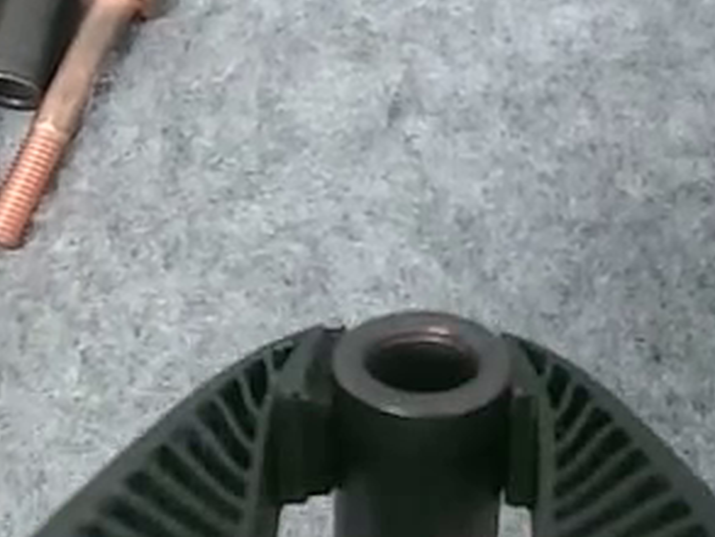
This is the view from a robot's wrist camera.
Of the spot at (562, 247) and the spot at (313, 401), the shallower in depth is the spot at (313, 401).
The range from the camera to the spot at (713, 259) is 0.23 metres.
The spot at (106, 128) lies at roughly 0.27 metres from the camera.
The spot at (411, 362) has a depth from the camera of 0.13 metres.
